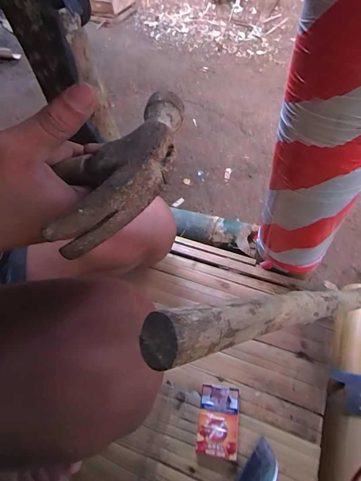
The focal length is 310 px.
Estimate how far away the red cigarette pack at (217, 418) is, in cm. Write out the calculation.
Edges: (221, 385), (215, 457)
Real size ≈ 9.7 cm
Size in pixels = √((221 − 215)² + (457 − 385)²) = 72 px
Distance from the camera = focal length × real size / size in pixels = 310 × 9.7 / 72 = 41.8 cm
